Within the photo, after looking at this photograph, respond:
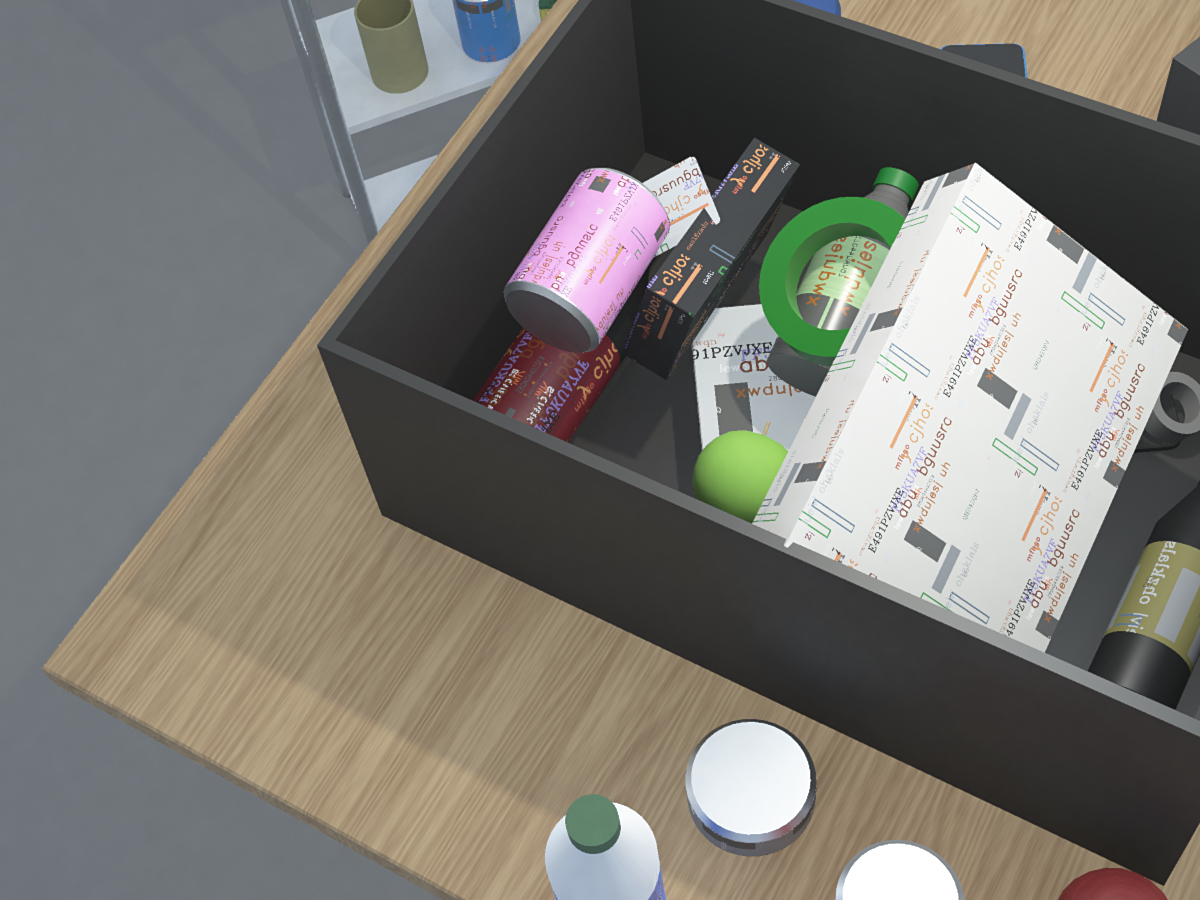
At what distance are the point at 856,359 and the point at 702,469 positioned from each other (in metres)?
0.141

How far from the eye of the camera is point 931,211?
1124 mm

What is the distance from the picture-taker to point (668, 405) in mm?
1354

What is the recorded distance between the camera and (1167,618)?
3.814 ft

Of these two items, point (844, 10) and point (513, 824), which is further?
point (844, 10)

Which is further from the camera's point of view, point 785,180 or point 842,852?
point 785,180

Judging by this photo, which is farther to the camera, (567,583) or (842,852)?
(567,583)

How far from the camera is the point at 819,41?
1.273m

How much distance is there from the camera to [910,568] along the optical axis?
3.506ft

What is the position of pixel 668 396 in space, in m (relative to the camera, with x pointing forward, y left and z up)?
(1.358, -0.052, 0.041)

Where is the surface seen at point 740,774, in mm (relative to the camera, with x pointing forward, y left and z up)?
(1161, -91, -211)

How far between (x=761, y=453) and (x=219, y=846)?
3.699 ft

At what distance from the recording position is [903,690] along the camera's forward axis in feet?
3.613

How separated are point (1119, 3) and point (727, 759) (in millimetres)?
781

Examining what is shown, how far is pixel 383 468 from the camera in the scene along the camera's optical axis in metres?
1.252

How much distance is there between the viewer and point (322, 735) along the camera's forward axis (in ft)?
4.064

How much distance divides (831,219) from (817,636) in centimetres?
28.9
